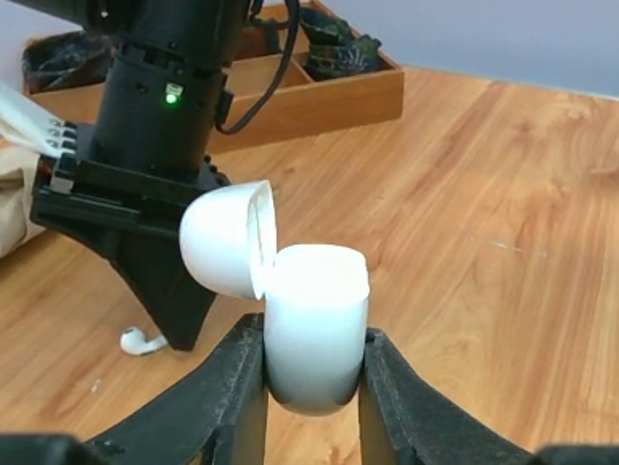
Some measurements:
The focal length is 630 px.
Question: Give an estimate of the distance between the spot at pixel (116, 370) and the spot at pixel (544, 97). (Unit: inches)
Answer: 20.0 inches

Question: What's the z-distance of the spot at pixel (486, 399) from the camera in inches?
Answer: 13.5 inches

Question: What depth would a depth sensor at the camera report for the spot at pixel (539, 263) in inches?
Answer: 17.1 inches

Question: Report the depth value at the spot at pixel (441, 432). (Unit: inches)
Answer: 3.2 inches

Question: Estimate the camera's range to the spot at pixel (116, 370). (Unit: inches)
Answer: 14.6 inches

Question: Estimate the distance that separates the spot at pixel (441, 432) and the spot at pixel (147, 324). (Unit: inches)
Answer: 13.6 inches

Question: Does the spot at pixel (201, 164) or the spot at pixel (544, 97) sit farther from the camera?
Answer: The spot at pixel (544, 97)

